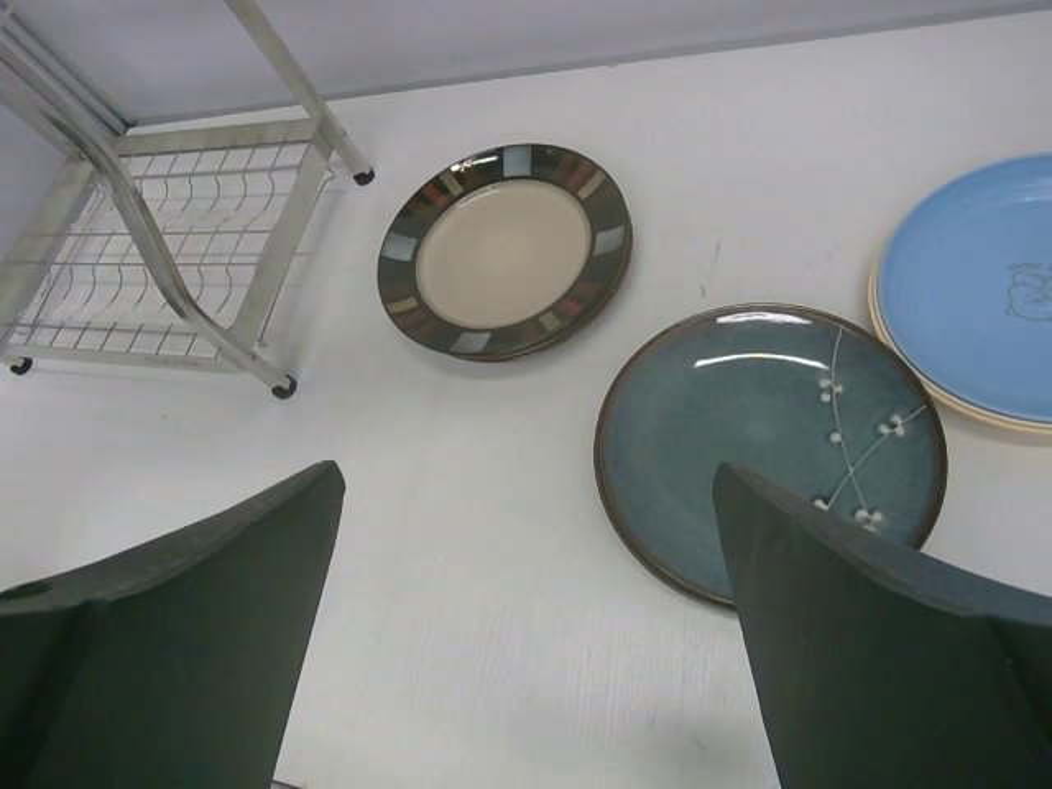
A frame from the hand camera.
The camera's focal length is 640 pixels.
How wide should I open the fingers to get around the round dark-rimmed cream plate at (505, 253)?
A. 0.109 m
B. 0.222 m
B.
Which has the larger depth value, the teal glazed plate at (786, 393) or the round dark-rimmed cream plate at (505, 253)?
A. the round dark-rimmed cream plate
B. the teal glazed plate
A.
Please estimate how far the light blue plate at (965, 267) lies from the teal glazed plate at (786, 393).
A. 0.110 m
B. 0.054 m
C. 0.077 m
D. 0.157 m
D.
